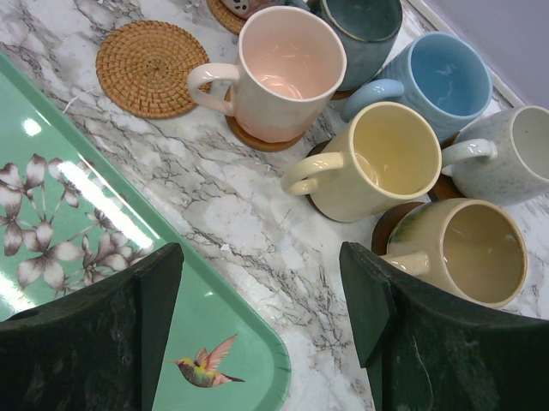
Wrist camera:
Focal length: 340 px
1. I'm about to grab the pink mug at (286, 74). How wide is it?
Roughly 114 millimetres.
2. Which of these is closer to the viewer: the tan cup at (461, 244) or the floral tray at (77, 224)?
The floral tray.
